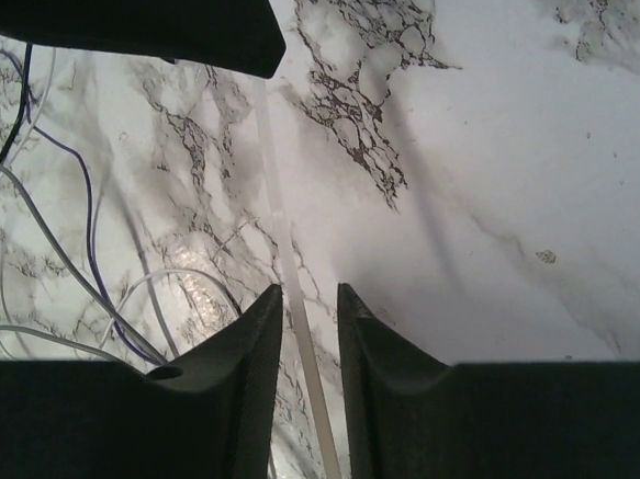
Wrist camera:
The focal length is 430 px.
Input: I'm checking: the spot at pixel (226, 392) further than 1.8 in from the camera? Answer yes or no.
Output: yes
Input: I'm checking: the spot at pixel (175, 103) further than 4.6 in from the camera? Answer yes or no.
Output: yes
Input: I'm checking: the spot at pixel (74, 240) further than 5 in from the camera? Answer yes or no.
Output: yes
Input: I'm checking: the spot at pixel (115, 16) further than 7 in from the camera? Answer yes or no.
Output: no
